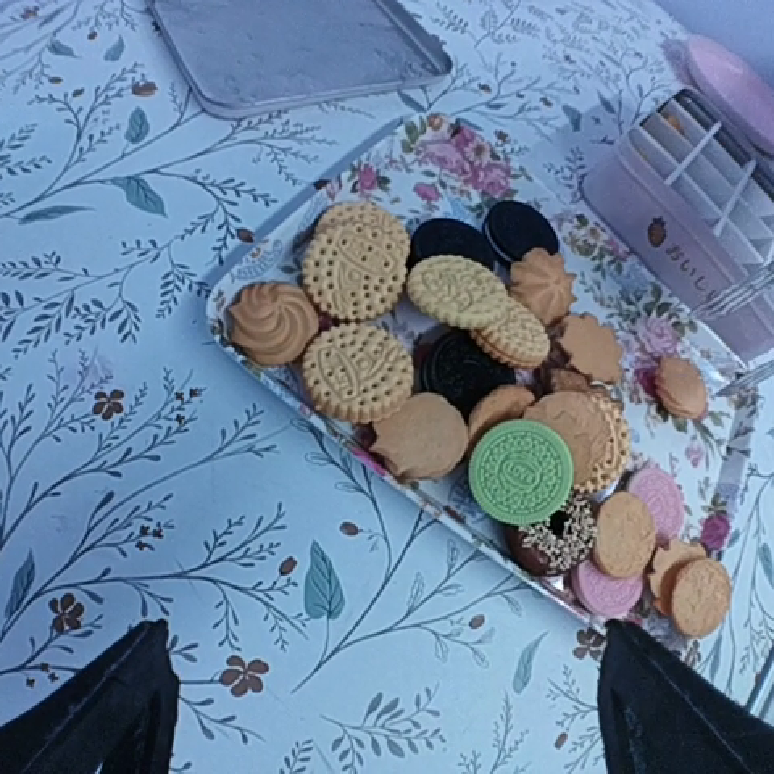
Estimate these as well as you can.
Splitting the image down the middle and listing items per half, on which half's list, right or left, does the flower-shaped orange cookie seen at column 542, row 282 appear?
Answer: right
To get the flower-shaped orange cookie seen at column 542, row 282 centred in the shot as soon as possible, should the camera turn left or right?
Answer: right
